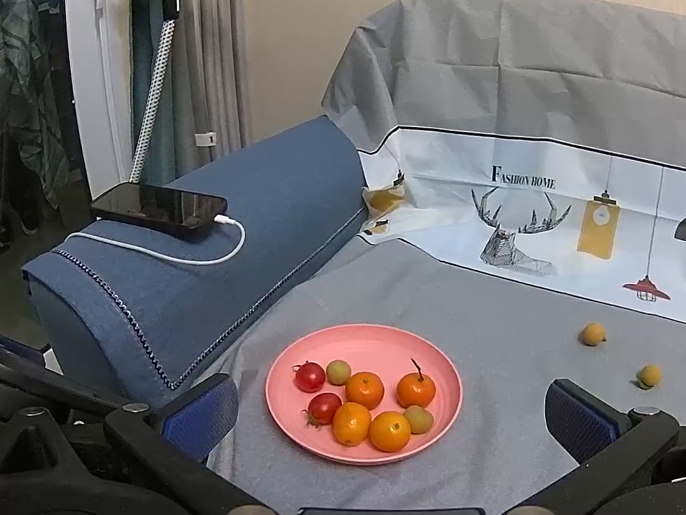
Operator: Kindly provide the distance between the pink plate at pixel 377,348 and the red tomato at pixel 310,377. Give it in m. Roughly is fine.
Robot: approx. 0.10 meters
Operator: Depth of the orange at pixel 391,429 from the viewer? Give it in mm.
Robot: approx. 411 millimeters
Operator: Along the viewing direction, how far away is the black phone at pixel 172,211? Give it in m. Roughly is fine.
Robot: approx. 0.48 meters
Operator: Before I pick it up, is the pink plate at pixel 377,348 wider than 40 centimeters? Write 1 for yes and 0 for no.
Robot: 0
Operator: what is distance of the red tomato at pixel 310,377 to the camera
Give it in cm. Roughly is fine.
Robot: approx. 48 centimeters
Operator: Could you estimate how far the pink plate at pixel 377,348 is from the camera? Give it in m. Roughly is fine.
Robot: approx. 0.54 meters
